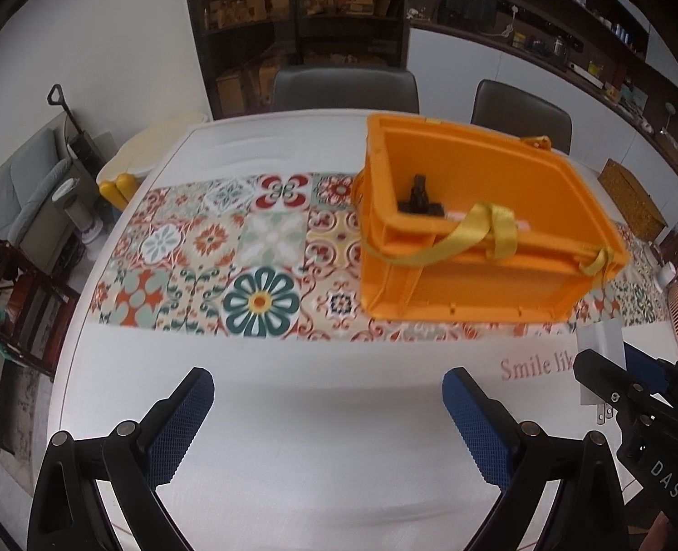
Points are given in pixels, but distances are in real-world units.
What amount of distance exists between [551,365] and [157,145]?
1.627 metres

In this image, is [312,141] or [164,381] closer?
[164,381]

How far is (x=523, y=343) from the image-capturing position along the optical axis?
27.8cm

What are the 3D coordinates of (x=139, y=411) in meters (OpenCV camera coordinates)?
(-0.224, 0.150, 0.225)

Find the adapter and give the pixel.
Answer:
(601, 346)

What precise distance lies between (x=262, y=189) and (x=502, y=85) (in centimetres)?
73.7

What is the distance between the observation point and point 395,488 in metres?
0.198

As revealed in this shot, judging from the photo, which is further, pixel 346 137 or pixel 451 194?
pixel 346 137

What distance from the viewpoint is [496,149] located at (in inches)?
11.24

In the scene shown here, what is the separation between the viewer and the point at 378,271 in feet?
0.889

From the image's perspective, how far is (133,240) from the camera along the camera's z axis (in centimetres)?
37.3

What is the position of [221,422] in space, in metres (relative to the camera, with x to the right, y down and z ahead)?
(-0.115, 0.145, 0.230)

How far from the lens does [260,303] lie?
30.7 centimetres

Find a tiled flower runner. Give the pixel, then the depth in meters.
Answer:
(259, 255), 0.347 meters

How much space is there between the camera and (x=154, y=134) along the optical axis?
118.0cm

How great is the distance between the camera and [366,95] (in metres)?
0.604

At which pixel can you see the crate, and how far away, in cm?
(481, 282), 24.6 cm

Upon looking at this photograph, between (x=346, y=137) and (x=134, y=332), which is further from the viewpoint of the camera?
(x=346, y=137)

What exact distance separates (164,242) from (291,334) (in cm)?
25.6

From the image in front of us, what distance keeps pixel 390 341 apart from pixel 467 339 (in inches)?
3.59
